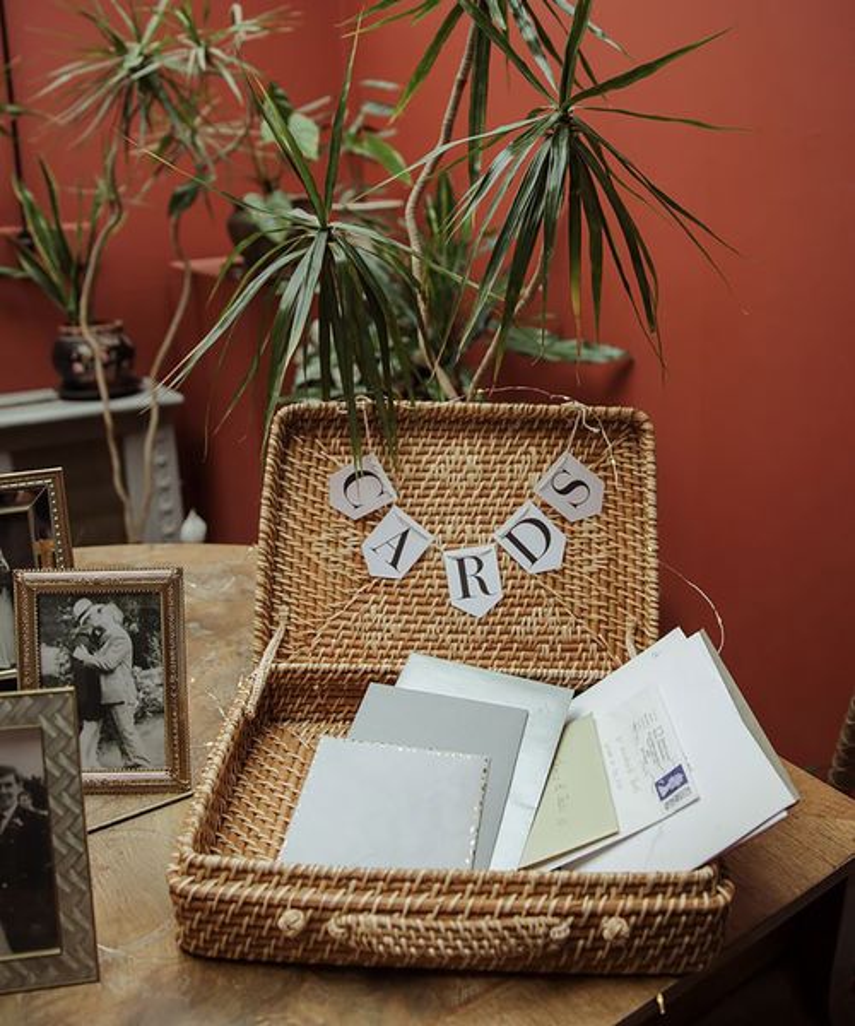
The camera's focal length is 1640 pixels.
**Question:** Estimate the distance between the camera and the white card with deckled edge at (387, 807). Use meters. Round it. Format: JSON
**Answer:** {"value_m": 1.2}

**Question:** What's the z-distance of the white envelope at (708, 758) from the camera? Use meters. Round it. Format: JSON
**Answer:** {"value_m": 1.2}

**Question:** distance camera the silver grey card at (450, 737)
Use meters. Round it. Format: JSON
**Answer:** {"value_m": 1.3}

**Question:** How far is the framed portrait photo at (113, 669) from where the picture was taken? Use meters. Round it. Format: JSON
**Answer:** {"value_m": 1.3}

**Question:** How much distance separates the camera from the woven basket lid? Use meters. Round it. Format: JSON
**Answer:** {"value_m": 1.5}

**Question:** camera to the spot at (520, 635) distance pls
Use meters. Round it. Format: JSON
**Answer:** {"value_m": 1.4}

